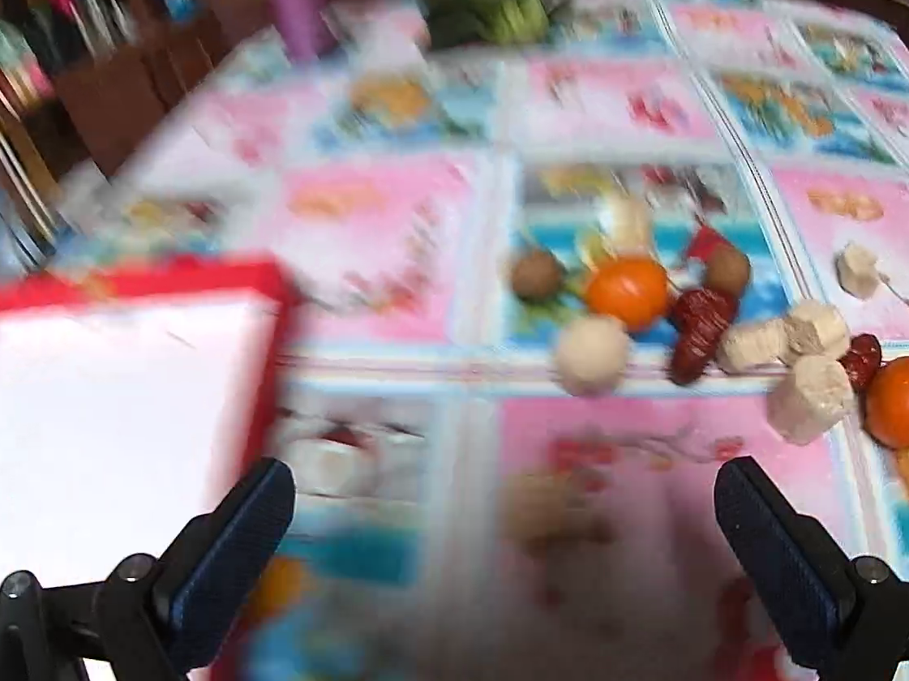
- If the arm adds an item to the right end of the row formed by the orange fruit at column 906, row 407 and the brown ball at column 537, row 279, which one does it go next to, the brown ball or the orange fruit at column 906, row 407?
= the orange fruit
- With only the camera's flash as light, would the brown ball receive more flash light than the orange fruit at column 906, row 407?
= no
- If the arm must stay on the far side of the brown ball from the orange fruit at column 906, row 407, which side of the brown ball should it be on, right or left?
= left
